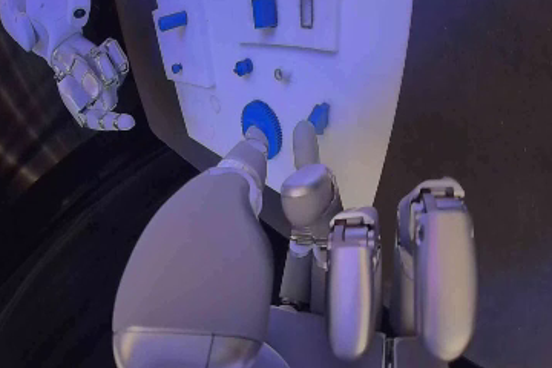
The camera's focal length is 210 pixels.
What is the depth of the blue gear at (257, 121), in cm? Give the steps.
True span ≈ 5.7 cm
Edge pixels: (244, 108), (281, 144)
Apparent span = √((281 - 244)² + (144 - 108)²) = 52 px
Distance = focal length · true span / apparent span = 210 · 5.7 / 52 = 23.0 cm
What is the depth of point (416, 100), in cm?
12.7
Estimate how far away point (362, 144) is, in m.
0.176
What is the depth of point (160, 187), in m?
0.988
